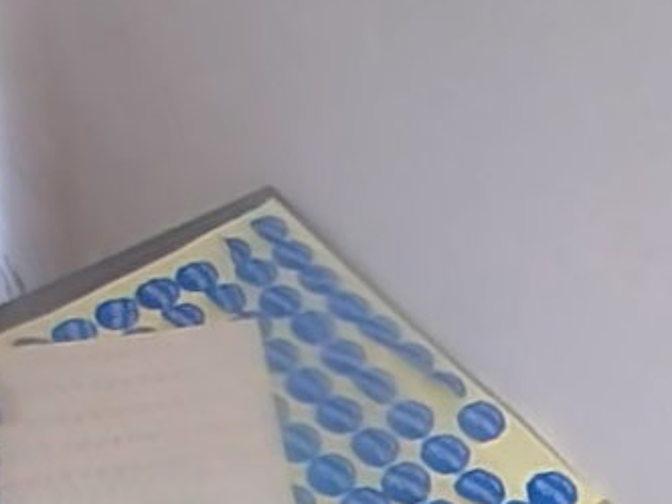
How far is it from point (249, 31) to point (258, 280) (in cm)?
54.2

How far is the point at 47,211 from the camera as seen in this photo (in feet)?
4.818

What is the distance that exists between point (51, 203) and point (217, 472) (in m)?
0.822

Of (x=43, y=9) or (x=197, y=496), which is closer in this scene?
(x=197, y=496)

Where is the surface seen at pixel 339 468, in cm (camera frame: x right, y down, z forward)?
(0.2, 12.6, 71.2)

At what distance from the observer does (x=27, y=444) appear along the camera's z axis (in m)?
0.711

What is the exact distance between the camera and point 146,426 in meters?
0.726

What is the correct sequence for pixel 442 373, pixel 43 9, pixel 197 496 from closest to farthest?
pixel 197 496 < pixel 442 373 < pixel 43 9

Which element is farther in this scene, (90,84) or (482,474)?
(90,84)

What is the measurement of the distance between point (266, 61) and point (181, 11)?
10.7 centimetres

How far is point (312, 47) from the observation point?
1314 mm

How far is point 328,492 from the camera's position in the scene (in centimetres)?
70.1

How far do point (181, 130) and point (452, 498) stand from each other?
0.773m

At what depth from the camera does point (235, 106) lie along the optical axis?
4.475ft

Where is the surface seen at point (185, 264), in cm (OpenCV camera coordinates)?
(-10.0, 0.8, 81.5)

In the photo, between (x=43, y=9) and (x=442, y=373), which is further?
(x=43, y=9)

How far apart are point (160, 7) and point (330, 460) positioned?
689 mm

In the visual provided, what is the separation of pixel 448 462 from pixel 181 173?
2.534 feet

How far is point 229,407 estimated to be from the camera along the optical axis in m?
0.741

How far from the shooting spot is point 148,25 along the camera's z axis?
50.57 inches

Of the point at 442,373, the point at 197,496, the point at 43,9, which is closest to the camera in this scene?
the point at 197,496

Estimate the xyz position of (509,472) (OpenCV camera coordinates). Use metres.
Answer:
(0.101, 0.129, 0.713)

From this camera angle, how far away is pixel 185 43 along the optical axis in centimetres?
130.1
